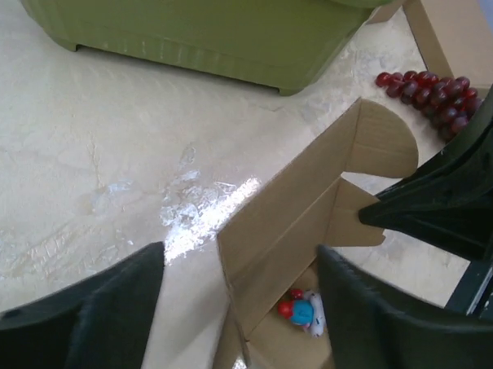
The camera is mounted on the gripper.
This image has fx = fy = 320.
Does the end effector need a leftward or rightward shift to align with the box at (306, 208)?
Answer: Right.
How much more forward travel do the fingers need to be level with the box at (306, 208)?
Answer: 4.1 cm.
